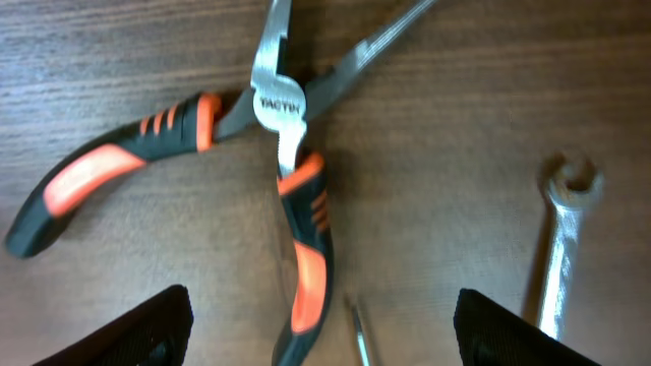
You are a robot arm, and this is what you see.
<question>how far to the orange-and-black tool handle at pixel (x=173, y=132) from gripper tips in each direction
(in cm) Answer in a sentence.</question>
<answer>Measured from the fingertips in the gripper frame, the orange-and-black tool handle at pixel (x=173, y=132) lies 4.5 cm left, 4.4 cm up and 2.4 cm forward.</answer>
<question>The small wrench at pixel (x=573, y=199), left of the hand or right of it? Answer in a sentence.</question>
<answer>To grasp the small wrench at pixel (x=573, y=199), the jaws have to slide right.</answer>
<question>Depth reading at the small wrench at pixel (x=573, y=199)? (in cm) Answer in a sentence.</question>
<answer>The small wrench at pixel (x=573, y=199) appears at a camera distance of 12.6 cm.</answer>
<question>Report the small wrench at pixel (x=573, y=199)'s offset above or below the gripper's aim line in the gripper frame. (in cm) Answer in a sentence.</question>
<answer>In the end effector's frame, the small wrench at pixel (x=573, y=199)'s up/down displacement from the approach line is 1.3 cm up.</answer>
